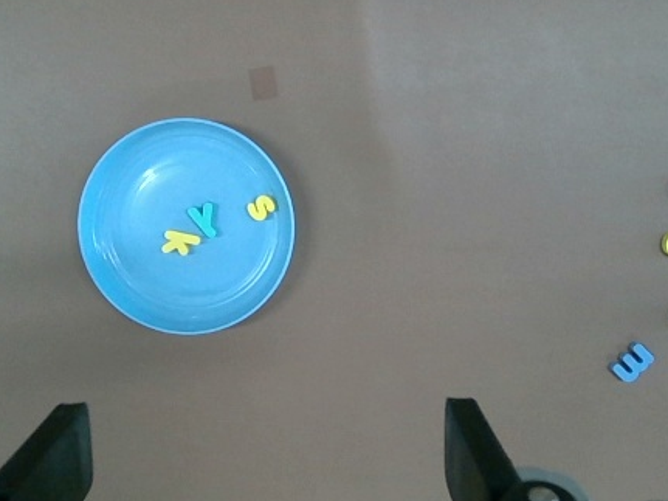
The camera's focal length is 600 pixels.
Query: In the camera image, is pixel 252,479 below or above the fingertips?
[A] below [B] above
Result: [A]
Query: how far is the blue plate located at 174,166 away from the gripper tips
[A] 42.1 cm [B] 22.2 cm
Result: [A]
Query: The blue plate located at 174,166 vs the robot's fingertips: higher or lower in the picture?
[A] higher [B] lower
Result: [A]
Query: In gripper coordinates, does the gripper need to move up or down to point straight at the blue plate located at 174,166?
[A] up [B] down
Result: [A]
